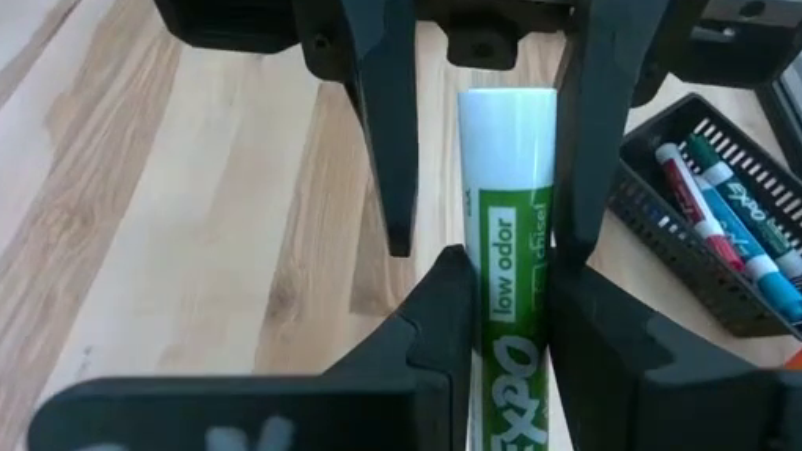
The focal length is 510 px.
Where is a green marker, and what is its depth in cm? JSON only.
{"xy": [716, 172], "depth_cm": 37.0}
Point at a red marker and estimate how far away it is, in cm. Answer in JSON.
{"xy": [695, 208], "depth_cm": 34.4}
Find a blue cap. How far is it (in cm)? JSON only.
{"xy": [779, 291], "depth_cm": 30.1}
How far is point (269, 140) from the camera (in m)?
0.335
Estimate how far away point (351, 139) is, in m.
0.352
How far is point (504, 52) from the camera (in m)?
0.158
